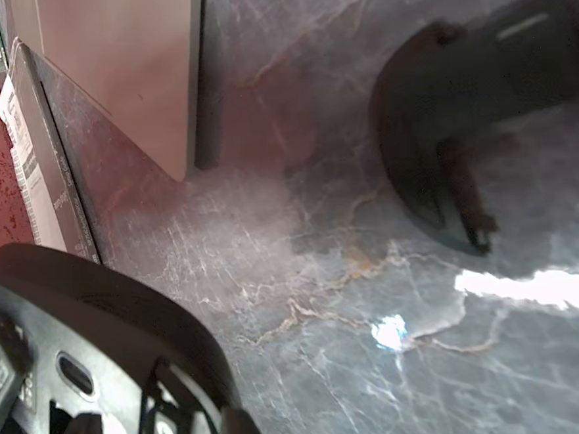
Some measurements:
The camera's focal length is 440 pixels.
Checking: how far is the point at x=451, y=174 from my camera right now?
Options: 0.037 meters | 0.019 meters | 0.133 meters | 0.070 meters
0.133 meters
quick check: the point at x=560, y=143 or the point at x=62, y=6 closer to cam?
Options: the point at x=62, y=6 | the point at x=560, y=143
the point at x=560, y=143
Is the point at x=142, y=21 further away from the camera than the point at x=40, y=282?
Options: No | Yes
Yes
What's the depth to the point at x=533, y=289?
Options: 0.447 meters | 0.241 meters | 0.130 meters
0.130 meters
Find the distance between the point at x=560, y=143 and the point at x=5, y=431.
Options: 0.171 meters | 0.083 meters
0.171 meters
